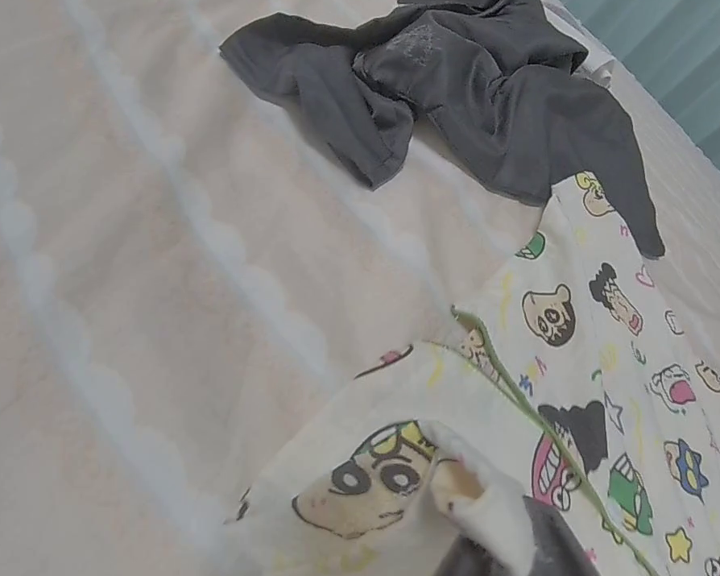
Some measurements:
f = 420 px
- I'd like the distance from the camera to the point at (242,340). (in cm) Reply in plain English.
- Seen from the camera, the point at (242,340) lies at a depth of 17.8 centimeters.
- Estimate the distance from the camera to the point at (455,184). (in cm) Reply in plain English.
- Measured from the camera, the point at (455,184) is 27.4 centimeters away.
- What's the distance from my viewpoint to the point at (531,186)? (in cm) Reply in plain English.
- The point at (531,186) sits 29.2 centimeters from the camera.
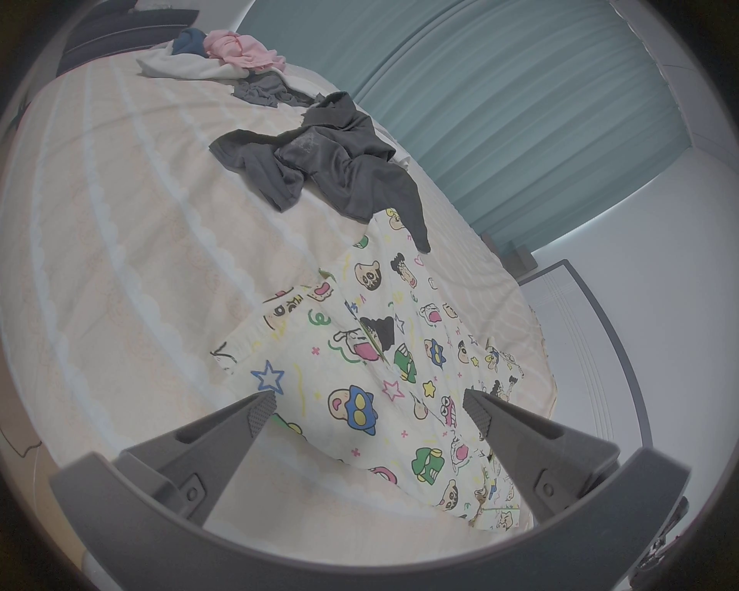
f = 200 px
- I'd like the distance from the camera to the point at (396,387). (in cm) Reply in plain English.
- Seen from the camera, the point at (396,387) lies at a depth of 18.7 centimeters.
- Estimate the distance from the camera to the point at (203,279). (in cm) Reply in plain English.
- Measured from the camera, the point at (203,279) is 13.4 centimeters away.
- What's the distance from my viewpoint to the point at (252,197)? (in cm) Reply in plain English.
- The point at (252,197) sits 19.6 centimeters from the camera.
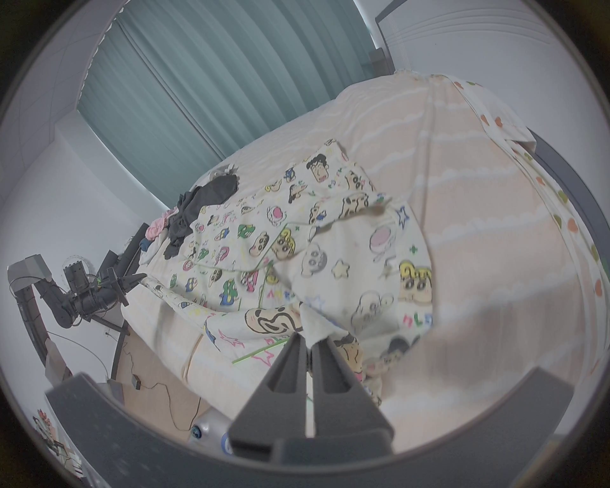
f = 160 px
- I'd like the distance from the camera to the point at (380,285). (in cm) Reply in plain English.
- Seen from the camera, the point at (380,285) lies at a depth of 15.6 centimeters.
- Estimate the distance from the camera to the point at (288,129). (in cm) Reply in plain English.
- Measured from the camera, the point at (288,129) is 84.3 centimeters away.
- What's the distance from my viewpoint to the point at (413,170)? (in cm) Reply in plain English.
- The point at (413,170) sits 19.1 centimeters from the camera.
